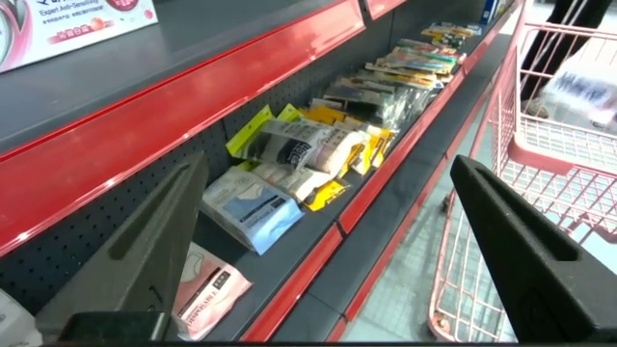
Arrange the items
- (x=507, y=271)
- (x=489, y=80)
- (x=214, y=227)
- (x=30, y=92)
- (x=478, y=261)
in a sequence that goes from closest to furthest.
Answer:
(x=507, y=271) < (x=30, y=92) < (x=214, y=227) < (x=478, y=261) < (x=489, y=80)

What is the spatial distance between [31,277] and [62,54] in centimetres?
44.9

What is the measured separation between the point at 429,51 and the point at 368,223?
671 millimetres

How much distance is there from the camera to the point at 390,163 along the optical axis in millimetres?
770

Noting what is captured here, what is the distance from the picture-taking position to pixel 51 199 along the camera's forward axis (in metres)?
0.17

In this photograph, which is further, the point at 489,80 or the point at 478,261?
the point at 489,80

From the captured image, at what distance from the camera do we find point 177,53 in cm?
22.2

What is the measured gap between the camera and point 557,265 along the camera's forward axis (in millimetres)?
81

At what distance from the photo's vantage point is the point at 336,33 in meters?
0.33

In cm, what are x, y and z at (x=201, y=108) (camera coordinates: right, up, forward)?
(-7.7, 5.1, 22.8)

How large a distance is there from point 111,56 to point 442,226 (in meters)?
1.22

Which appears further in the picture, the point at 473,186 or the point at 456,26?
the point at 456,26

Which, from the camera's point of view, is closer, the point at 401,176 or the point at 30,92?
the point at 30,92

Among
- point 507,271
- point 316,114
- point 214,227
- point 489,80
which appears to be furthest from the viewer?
point 489,80

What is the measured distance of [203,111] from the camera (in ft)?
0.75

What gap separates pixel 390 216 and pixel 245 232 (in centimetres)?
68.0

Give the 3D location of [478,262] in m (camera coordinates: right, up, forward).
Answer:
(0.594, -0.292, 1.122)

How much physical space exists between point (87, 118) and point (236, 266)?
1.438 ft

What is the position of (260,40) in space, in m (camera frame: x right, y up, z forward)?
(-0.040, 0.114, 0.259)

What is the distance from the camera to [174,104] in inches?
8.34

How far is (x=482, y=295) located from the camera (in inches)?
40.96

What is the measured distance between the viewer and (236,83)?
0.811 ft

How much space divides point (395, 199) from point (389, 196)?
0.02 meters
